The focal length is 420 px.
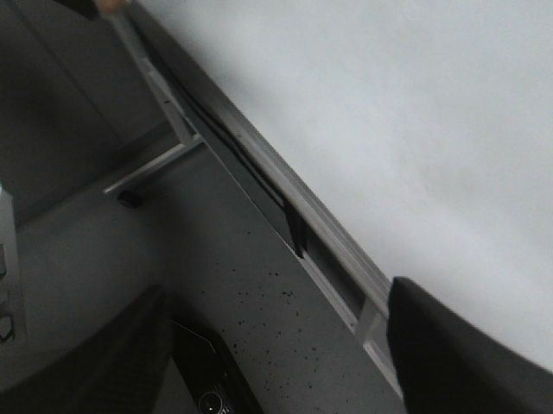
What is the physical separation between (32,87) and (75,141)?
8.52 inches

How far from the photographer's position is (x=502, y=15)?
8.22 inches

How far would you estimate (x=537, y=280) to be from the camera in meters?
0.215

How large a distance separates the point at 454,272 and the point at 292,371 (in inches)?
33.90

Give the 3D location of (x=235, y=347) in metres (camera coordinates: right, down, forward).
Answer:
(-0.111, 0.373, 1.061)

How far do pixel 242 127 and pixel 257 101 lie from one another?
2.6 cm

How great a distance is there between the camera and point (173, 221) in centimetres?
124.7

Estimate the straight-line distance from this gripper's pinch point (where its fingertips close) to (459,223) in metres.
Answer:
0.158

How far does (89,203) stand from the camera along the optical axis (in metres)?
1.306

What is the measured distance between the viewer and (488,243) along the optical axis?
0.229 metres

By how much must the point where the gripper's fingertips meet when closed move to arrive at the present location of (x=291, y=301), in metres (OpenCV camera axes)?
(0.030, 0.237, 0.983)

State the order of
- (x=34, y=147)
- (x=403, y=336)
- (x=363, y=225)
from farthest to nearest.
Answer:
1. (x=34, y=147)
2. (x=363, y=225)
3. (x=403, y=336)

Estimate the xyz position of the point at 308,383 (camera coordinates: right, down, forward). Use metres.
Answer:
(0.068, 0.437, 1.002)

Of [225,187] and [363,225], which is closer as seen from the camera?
[363,225]

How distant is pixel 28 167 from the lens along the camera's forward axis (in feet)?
3.779

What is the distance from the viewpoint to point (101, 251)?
1.233 metres

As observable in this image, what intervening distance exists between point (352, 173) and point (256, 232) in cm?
93.3

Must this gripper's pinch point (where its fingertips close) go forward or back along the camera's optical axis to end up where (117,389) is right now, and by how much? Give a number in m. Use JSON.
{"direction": "back", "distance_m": 0.040}

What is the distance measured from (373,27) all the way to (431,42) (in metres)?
0.039

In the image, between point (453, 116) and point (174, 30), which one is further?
point (174, 30)

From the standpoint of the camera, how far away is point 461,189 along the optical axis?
23.6cm

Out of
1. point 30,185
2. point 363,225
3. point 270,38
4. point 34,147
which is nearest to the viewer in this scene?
point 363,225

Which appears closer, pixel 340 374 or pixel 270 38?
pixel 270 38

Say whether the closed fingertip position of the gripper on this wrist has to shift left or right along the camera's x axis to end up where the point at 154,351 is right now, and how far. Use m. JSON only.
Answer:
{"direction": "left", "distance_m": 0.029}

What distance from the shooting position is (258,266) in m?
1.156

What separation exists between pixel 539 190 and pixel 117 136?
1189 millimetres

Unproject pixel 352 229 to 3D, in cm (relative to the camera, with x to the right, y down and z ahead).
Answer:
(5.0, 2.2, 29.1)
